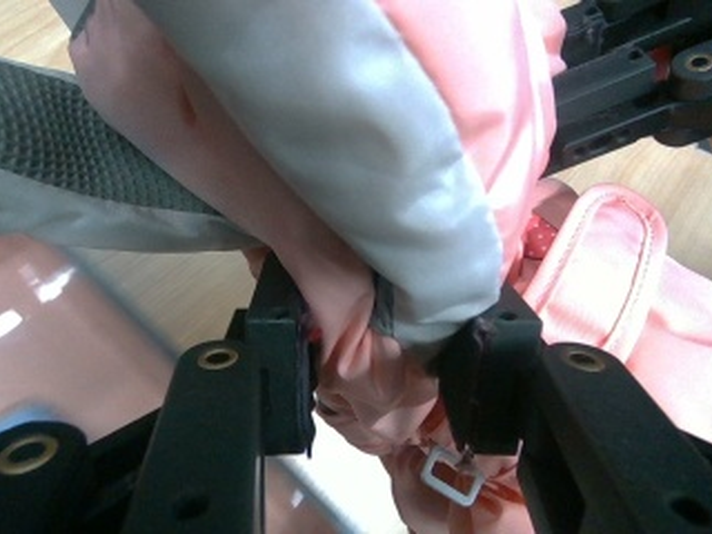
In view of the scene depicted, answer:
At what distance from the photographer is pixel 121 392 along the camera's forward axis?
23.9 cm

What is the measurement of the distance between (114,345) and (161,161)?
191 millimetres

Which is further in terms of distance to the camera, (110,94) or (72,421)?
(72,421)

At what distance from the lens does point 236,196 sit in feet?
0.282

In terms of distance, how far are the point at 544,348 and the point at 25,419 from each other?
24.4cm

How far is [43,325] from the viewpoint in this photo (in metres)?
0.236

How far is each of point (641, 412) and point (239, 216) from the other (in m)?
0.069

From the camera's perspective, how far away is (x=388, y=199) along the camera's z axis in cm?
6.5

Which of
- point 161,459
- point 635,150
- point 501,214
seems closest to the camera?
point 161,459

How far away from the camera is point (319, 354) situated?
92 mm

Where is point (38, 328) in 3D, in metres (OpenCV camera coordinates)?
(-0.162, 0.031, 0.235)

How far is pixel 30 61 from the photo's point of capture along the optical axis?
276mm

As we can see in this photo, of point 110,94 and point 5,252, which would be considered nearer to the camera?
point 110,94

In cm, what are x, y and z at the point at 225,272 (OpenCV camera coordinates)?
(-7.7, 0.3, 28.0)

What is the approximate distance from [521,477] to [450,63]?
0.064m

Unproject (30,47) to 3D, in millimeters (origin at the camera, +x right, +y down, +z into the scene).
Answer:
(-199, -134, 278)

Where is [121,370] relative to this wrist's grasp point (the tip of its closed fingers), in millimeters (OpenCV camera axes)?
(-126, 47, 130)

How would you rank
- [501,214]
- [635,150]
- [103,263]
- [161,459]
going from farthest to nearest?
[635,150], [103,263], [501,214], [161,459]

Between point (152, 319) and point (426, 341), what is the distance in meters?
0.211

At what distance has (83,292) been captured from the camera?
0.248m

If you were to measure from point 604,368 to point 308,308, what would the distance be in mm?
48

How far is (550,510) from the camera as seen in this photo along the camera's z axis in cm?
7.1

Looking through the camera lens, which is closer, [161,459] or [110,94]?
[161,459]

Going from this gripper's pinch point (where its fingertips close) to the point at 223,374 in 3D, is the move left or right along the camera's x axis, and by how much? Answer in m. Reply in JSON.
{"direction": "left", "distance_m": 0.023}

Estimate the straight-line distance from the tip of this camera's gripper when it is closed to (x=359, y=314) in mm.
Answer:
27

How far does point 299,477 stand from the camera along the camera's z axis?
0.260 metres

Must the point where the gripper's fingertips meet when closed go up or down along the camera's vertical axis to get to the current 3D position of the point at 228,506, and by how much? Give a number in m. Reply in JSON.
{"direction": "down", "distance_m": 0.018}
